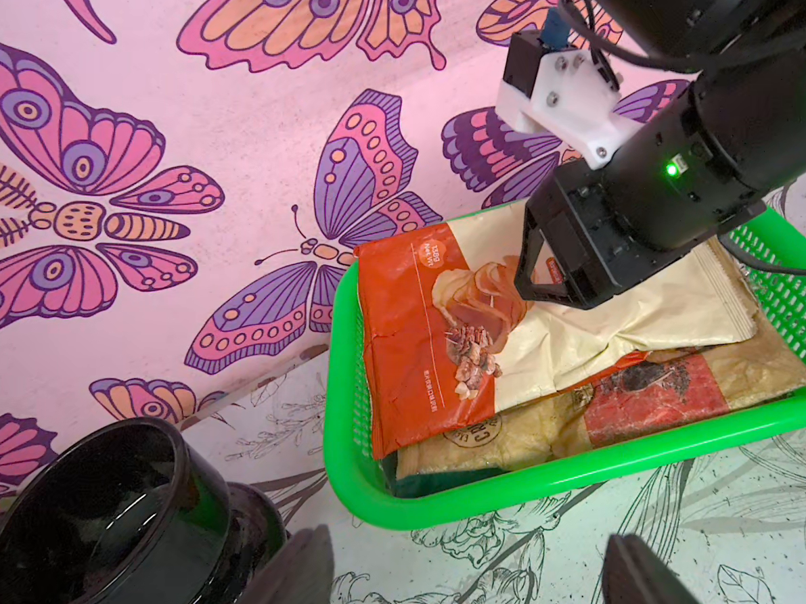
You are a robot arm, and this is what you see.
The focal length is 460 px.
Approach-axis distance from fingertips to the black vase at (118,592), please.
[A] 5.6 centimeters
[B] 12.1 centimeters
[A]

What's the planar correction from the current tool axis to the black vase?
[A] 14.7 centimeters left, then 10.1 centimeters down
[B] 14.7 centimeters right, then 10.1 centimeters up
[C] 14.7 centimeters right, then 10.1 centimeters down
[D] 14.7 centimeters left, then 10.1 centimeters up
[A]

